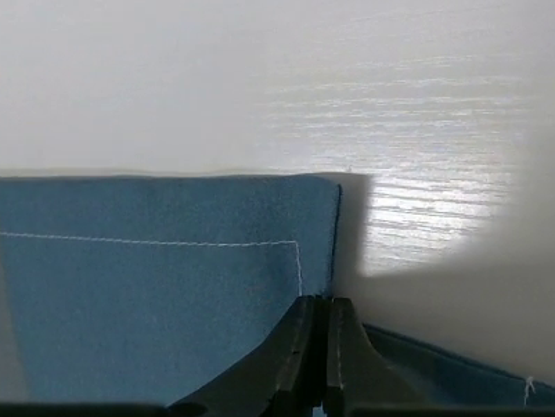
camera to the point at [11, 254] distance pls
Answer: About 21.6 centimeters from the camera.
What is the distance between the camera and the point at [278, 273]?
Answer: Maybe 15.1 centimeters.
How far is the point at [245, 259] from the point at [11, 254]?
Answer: Estimated: 10.8 centimeters.
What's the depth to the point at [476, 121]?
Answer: I'd say 12.1 centimeters.
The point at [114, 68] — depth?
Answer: Somewhere near 18.4 centimeters.
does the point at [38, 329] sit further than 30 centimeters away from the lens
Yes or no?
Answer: no
